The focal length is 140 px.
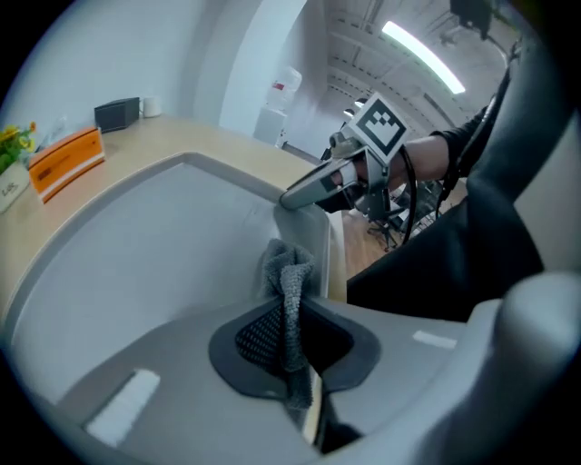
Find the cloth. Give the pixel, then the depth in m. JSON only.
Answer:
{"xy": [288, 272], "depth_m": 0.111}

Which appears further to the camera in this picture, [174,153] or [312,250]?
[174,153]

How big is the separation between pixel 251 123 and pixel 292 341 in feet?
5.137

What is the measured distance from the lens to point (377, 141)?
0.127 m

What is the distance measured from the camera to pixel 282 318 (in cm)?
8.8

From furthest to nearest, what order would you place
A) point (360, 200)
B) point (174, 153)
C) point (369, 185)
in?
point (174, 153) → point (360, 200) → point (369, 185)

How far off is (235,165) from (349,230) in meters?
1.970

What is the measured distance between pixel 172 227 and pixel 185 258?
0.131 ft

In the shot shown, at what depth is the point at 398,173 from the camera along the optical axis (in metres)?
0.157

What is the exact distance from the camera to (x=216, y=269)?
0.108 metres

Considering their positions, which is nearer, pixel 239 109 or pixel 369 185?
pixel 369 185

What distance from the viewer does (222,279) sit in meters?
0.105

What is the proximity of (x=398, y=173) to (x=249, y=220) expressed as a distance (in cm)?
21.3

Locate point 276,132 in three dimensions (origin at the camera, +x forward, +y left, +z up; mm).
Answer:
(1286, 157, 1055)

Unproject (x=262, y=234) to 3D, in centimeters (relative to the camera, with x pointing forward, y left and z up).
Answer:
(15.3, 3.2, -0.6)

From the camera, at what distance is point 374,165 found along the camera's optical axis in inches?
5.48

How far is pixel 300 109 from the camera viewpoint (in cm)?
339.8

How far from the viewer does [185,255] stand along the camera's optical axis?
0.103m
